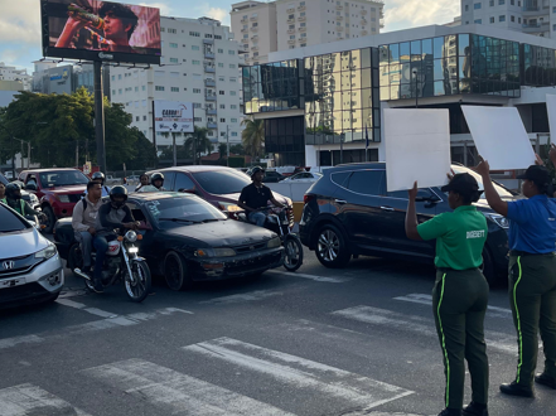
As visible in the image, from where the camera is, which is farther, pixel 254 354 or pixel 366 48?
pixel 366 48

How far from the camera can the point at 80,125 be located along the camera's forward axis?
201 ft

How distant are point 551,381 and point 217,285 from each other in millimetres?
6283

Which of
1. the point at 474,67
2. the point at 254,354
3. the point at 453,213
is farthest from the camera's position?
the point at 474,67

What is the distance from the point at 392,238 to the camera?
447 inches

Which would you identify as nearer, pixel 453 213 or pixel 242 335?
pixel 453 213

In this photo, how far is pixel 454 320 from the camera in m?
4.85

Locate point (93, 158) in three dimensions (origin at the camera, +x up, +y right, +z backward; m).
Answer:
(4.71, -17.16, -68.58)

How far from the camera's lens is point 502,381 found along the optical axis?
6002mm

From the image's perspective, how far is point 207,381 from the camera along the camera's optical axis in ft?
20.8

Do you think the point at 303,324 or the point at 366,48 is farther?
the point at 366,48

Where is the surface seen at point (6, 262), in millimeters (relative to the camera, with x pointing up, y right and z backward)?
(-648, -3253, -8976)

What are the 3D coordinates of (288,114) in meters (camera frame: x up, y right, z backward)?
(9.40, 1.02, -72.00)

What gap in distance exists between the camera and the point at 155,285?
1143 centimetres

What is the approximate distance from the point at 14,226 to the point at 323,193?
5.05m

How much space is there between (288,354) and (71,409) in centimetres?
212

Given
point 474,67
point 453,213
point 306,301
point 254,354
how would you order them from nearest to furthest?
1. point 453,213
2. point 254,354
3. point 306,301
4. point 474,67

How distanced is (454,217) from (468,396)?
1.64 m

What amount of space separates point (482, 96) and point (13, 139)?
40.1m

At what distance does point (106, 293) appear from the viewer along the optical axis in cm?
1092

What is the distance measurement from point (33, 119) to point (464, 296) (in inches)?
2415

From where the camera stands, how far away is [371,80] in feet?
208

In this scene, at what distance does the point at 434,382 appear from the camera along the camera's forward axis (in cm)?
602
